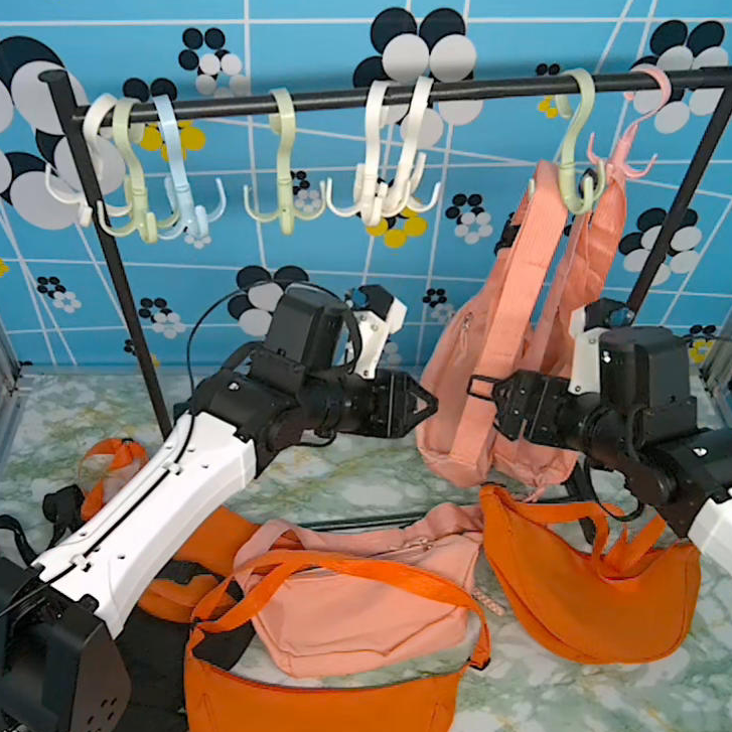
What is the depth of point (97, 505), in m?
1.041
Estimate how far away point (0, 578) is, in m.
0.482
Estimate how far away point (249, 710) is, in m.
0.867
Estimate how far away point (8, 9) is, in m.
0.846
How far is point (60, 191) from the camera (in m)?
0.714
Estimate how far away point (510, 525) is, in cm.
93.9
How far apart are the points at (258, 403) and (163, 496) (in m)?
0.113
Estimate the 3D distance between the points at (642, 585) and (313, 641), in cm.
42.9
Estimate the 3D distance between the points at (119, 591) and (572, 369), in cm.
46.5
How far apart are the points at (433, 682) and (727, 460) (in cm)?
45.8
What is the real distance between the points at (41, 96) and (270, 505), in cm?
60.8
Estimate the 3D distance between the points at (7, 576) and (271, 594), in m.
0.458
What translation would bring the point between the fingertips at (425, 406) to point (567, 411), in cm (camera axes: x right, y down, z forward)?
12.0, 0.9, -9.4
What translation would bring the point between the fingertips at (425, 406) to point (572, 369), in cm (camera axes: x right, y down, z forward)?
12.8, -3.2, -8.6
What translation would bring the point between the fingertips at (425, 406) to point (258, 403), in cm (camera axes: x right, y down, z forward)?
-16.3, 0.6, -19.9
